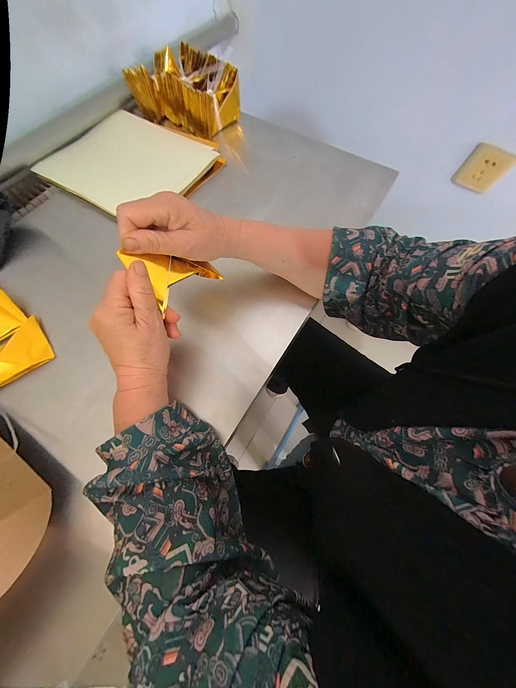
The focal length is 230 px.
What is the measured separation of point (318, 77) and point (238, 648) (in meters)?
0.817

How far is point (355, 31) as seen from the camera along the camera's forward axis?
0.336 metres

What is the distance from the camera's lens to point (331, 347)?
20.69 inches

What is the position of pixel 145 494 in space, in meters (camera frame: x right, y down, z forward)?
(-0.094, 0.126, 0.196)

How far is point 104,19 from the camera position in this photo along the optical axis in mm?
434

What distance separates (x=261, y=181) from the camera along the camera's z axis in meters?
0.424

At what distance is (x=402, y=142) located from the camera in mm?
560

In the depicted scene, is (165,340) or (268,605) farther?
(165,340)

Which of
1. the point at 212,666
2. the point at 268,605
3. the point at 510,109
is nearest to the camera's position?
the point at 212,666

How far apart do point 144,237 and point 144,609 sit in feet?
0.996

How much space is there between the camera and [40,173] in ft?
1.332

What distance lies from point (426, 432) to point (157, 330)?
26.6cm

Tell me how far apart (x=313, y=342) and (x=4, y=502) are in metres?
0.497

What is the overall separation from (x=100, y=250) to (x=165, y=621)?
0.442 meters

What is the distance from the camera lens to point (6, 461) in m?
0.234

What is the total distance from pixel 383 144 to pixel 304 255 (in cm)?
55.4

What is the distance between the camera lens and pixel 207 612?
0.562ft

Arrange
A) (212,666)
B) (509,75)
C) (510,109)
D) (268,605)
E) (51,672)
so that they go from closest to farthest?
(212,666), (268,605), (51,672), (509,75), (510,109)

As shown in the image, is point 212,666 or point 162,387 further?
point 162,387

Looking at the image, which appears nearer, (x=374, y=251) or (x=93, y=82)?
(x=374, y=251)

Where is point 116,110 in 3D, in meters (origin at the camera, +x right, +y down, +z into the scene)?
(-0.278, -0.461, 0.463)

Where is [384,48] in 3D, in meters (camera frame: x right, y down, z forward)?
(0.187, -0.437, 0.347)

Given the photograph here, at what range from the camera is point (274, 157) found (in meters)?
0.450
